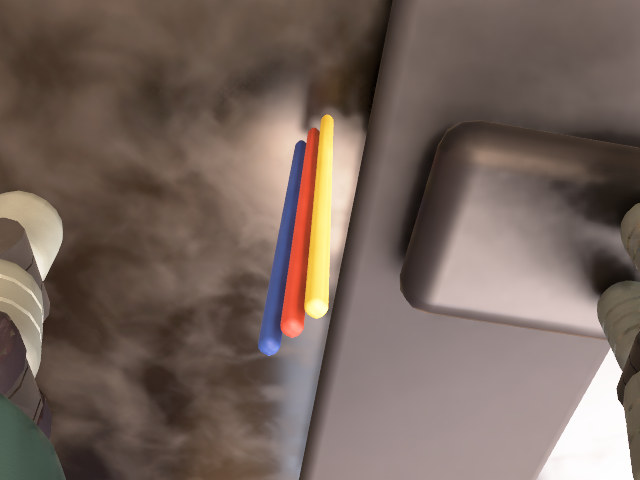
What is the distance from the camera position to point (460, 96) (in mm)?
216

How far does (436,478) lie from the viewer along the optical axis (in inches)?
13.44

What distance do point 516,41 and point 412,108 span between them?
0.148 ft

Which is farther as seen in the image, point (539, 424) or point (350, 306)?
point (539, 424)

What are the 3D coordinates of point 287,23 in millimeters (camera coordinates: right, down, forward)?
(-13, -88, 221)

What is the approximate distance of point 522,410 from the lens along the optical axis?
307 mm

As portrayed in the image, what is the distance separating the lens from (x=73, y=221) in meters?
0.273

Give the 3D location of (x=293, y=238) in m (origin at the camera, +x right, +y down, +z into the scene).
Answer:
(-0.008, 0.000, 0.156)

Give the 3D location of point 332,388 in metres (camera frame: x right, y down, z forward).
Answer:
(0.007, 0.083, 0.303)

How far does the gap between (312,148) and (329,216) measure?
63mm

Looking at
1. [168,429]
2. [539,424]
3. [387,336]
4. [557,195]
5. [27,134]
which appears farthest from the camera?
[168,429]

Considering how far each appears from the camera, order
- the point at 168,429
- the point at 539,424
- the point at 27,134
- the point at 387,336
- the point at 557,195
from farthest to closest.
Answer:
the point at 168,429, the point at 539,424, the point at 387,336, the point at 27,134, the point at 557,195

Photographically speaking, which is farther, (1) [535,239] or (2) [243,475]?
(2) [243,475]

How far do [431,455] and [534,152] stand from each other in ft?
0.685

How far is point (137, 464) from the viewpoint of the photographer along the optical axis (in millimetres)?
372

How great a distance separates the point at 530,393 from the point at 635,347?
0.418 feet

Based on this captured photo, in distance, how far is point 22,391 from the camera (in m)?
0.129

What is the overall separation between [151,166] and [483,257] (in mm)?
156

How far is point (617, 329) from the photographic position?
20.0 centimetres

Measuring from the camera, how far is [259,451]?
361mm

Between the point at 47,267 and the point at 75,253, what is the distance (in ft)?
0.323

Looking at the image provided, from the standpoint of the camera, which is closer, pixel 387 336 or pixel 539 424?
pixel 387 336

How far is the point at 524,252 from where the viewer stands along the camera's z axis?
21.8 cm
